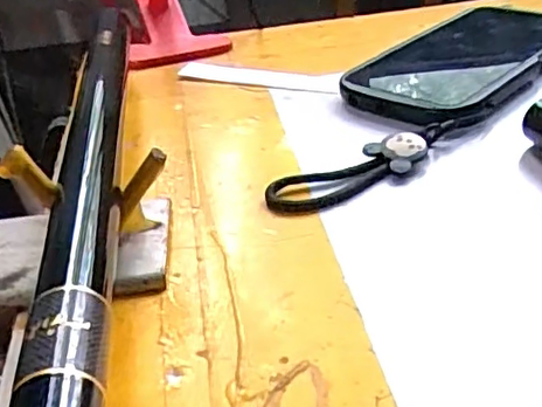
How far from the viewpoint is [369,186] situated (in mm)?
281

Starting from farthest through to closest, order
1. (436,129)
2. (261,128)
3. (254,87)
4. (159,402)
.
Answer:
(254,87), (261,128), (436,129), (159,402)

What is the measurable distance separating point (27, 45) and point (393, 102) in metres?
1.20

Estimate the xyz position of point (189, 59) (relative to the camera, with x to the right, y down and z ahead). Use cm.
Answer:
(-5.4, -9.7, 44.4)

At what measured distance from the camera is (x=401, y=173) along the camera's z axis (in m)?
0.28

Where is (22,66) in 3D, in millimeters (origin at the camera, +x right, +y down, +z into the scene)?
(-524, -290, 1417)

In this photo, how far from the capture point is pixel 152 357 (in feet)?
0.68

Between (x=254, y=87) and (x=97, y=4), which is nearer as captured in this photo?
(x=254, y=87)

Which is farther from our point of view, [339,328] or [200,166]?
[200,166]

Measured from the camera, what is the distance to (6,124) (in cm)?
118.7

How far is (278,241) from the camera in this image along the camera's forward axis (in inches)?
10.03

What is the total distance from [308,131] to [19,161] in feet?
0.53

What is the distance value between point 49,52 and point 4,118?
28.0 cm

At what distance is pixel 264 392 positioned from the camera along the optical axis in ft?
0.63

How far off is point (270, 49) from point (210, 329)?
0.894 feet

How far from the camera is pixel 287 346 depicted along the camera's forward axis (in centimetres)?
20.5

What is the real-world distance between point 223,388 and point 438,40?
28.0cm

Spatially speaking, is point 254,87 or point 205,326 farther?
point 254,87

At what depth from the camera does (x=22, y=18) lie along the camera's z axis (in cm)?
131.4

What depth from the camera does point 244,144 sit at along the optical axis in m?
0.33

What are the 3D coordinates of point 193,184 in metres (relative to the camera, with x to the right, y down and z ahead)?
(-0.035, -0.009, 0.299)

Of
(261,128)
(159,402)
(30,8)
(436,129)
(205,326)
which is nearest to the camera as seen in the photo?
(159,402)

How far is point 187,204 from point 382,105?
11.9 centimetres
